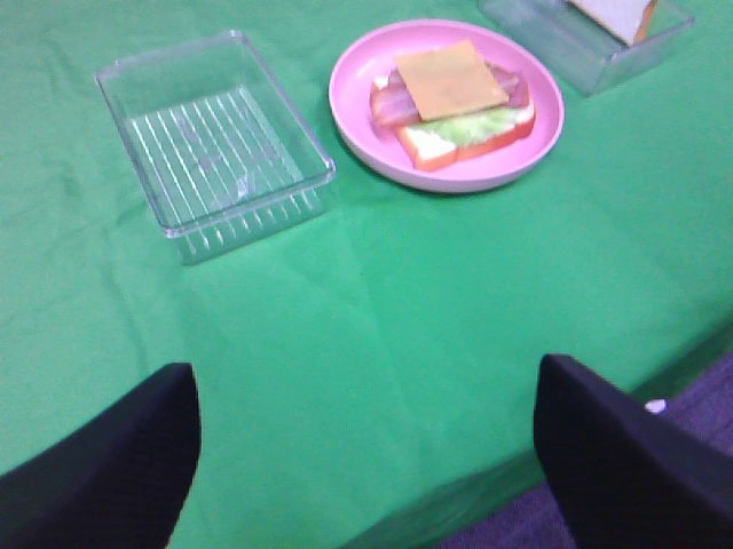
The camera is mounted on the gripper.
the spot at [149, 138] depth estimate = 19.6 inches.
depth to the spot at [482, 47] = 22.1 inches.
viewer distance to the spot at [227, 116] = 20.5 inches.
the spot at [49, 467] depth estimate = 3.1 inches.
farther from viewpoint the spot at [716, 421] vs the spot at [77, 280] = The spot at [716, 421].
the spot at [603, 33] depth from viewpoint = 24.7 inches.
